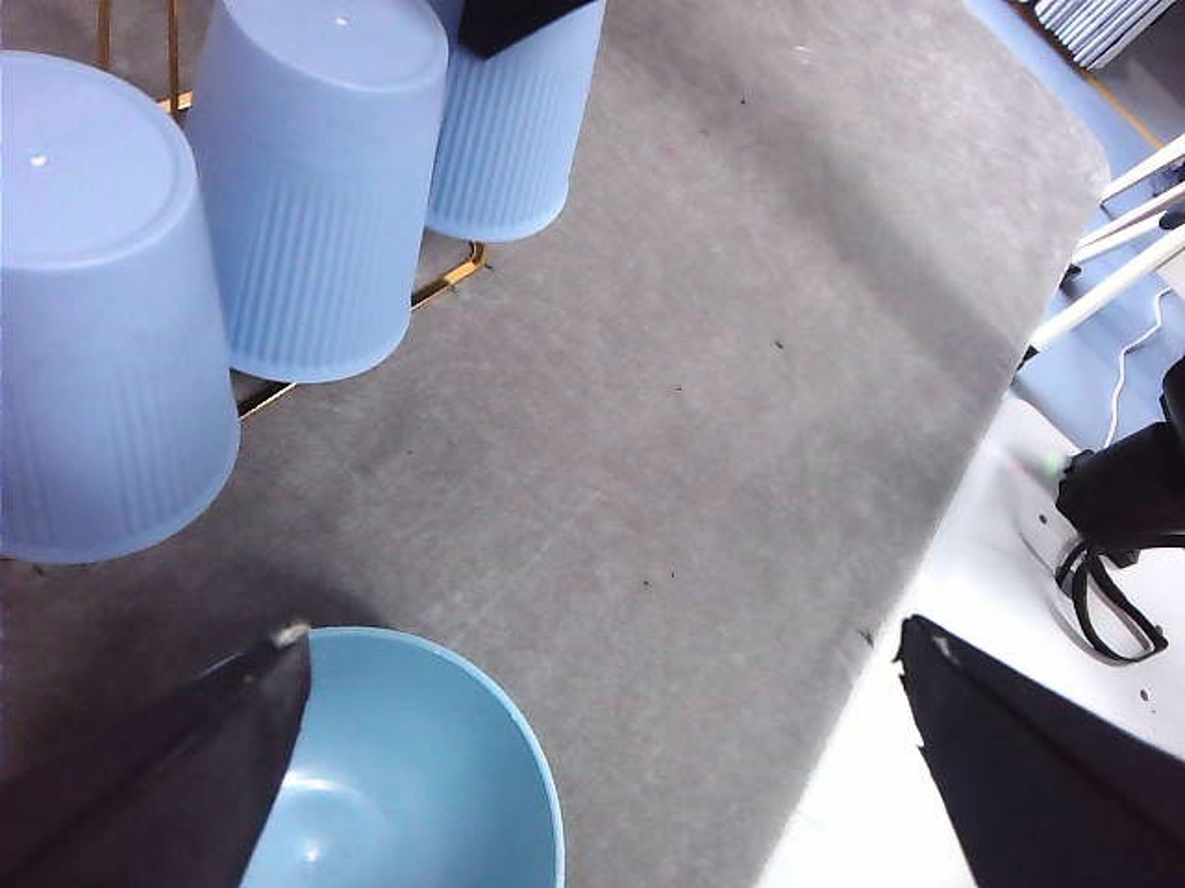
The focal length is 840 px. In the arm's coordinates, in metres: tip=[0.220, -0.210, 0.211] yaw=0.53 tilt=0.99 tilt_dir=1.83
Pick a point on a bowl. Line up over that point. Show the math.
Bowl: pixel (400, 776)
Going straight down, the gripper lands at: (396, 829)
Offset right in the image ~ -0.002 m
Offset up in the image ~ 0.015 m
Image right, in the arm's axes = (cos(yaw), sin(yaw)) = (cos(0.53), sin(0.53)) = (0.863, 0.506)
Image up, in the arm's axes = (-sin(yaw), cos(yaw)) = (-0.506, 0.863)
Move = offset right * image right + offset up * image up = -0.002 * (0.863, 0.506) + 0.015 * (-0.506, 0.863) = (-0.009, 0.012) m
Goal = tip + move = (0.220, -0.210) + (-0.009, 0.012) = (0.211, -0.198) m
Distance to move = sqrt((-0.009)**2 + 0.012**2) = 0.015 m
Lined up before the move (within 0.02 m)? 0.015 < 0.02, so yes
